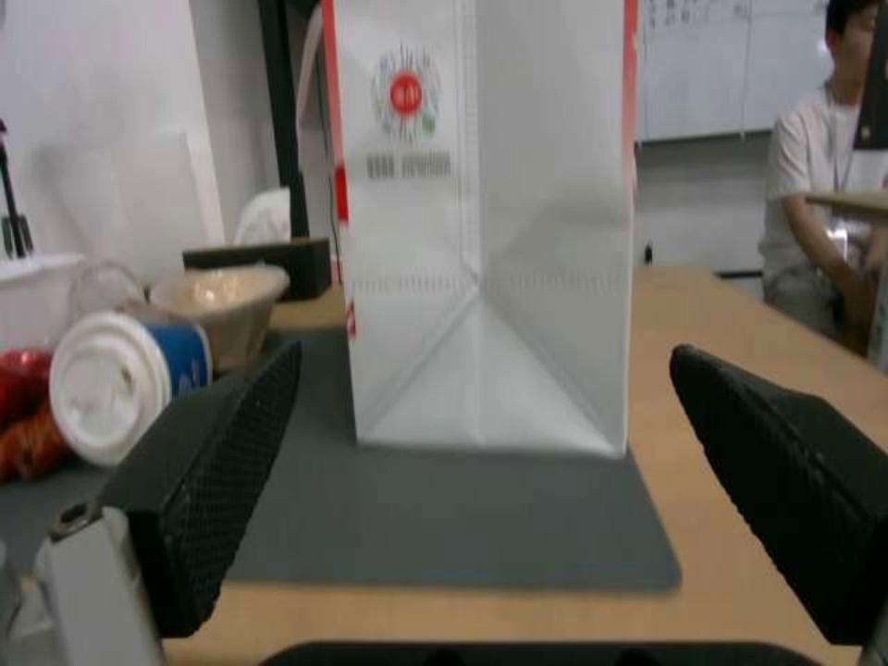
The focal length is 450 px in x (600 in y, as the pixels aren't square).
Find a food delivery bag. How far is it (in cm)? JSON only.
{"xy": [481, 231], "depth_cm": 29.1}
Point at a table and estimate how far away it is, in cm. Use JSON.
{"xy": [751, 335], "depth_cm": 43.0}
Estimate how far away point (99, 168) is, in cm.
84.6
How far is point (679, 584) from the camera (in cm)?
19.7
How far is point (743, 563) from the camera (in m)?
0.20
